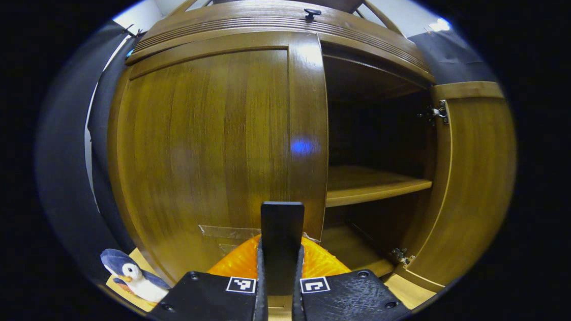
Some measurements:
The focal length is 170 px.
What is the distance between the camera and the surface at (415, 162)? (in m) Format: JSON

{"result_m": 0.261}

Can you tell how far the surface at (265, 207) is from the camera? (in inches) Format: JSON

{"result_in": 3.8}

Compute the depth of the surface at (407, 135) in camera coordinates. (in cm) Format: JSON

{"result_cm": 28.2}

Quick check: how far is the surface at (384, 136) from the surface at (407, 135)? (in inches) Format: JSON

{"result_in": 3.4}

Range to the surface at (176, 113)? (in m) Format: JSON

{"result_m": 0.116}

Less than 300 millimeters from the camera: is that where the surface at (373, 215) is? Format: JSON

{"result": false}

